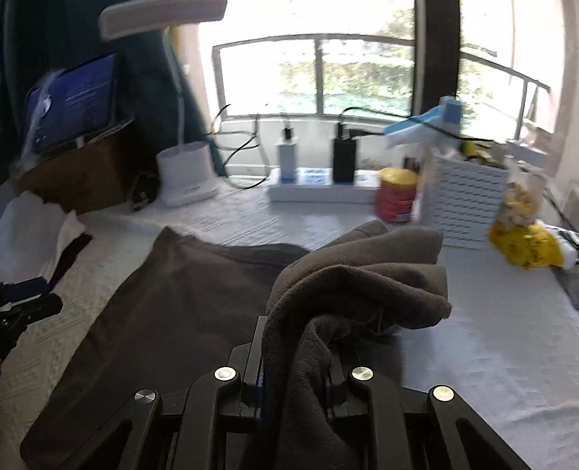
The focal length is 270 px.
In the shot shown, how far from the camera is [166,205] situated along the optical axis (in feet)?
1.289

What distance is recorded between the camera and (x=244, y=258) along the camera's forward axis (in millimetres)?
287

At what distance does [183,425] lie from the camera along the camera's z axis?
52 millimetres

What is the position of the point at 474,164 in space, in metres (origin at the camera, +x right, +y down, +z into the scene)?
(0.190, -0.077, 0.221)

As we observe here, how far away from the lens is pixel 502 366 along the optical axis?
0.155 m

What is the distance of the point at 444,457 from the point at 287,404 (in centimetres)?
5.1

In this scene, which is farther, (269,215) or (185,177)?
(185,177)

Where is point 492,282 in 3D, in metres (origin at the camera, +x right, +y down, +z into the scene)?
(0.226, 0.049, 0.232)

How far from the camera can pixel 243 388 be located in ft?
0.234

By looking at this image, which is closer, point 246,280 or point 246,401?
point 246,401

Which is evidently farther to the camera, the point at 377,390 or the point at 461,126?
the point at 461,126

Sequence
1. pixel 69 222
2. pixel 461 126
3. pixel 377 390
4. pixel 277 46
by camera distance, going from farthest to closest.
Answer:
1. pixel 277 46
2. pixel 69 222
3. pixel 461 126
4. pixel 377 390

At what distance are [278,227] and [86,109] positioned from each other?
392 millimetres

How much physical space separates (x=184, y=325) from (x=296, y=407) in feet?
0.572

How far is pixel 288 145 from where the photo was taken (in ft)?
1.210

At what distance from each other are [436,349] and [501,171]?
0.649 ft

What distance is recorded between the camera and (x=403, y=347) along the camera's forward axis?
0.622 feet

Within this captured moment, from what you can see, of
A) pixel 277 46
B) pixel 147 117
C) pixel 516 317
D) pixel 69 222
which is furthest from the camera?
pixel 277 46

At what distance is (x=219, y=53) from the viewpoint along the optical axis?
158.7cm

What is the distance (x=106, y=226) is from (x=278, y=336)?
0.396m

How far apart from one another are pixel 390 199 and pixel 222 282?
220 mm

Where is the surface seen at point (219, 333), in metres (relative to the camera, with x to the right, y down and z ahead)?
(-0.060, 0.083, 0.211)

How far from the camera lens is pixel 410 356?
7.21 inches
